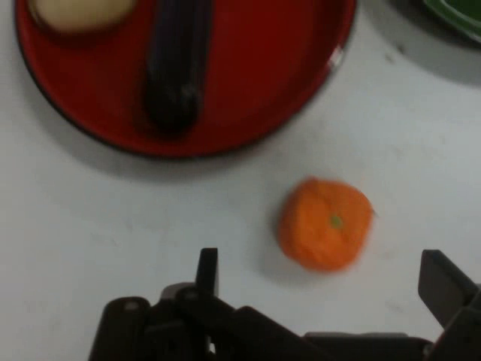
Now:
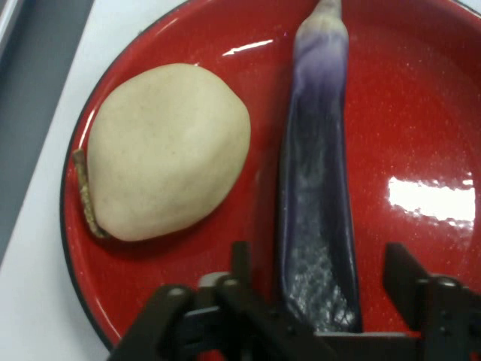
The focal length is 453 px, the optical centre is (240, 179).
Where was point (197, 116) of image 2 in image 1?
out of view
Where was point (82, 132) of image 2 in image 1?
out of view
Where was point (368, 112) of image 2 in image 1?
out of view
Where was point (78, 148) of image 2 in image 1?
out of view
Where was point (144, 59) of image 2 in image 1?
out of view
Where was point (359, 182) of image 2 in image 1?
[225, 11]
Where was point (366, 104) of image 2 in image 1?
out of view
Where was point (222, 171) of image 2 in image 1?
out of view
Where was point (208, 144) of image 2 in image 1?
out of view
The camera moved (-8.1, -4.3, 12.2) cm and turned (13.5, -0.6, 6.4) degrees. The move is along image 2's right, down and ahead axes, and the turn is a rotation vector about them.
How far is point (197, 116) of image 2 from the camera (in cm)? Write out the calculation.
In image 1: out of view, so can't triangulate
Estimated depth ≈ 20.3 cm
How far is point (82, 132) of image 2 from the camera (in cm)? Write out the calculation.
In image 1: out of view, so can't triangulate
Estimated depth ≈ 22.7 cm
